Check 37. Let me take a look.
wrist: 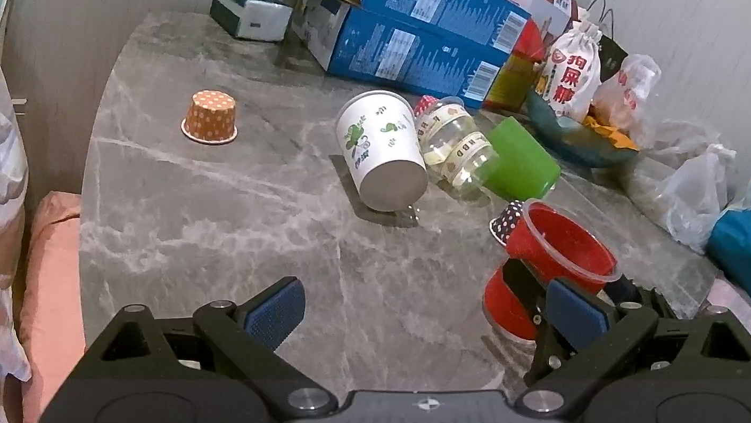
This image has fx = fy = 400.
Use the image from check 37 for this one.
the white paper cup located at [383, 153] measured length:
10 centimeters
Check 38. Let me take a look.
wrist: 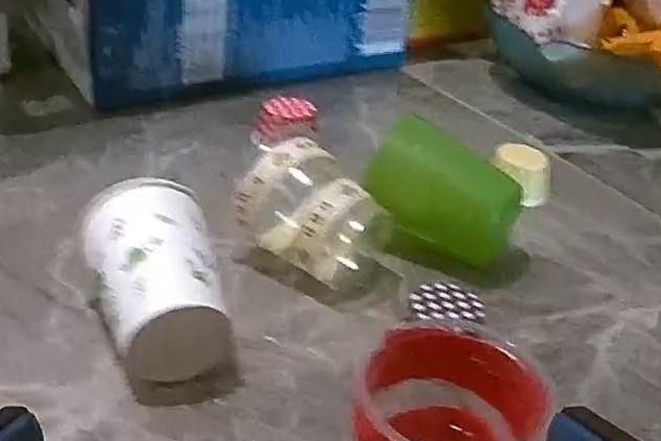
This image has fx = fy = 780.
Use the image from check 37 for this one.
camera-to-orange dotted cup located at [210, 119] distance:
27 centimeters
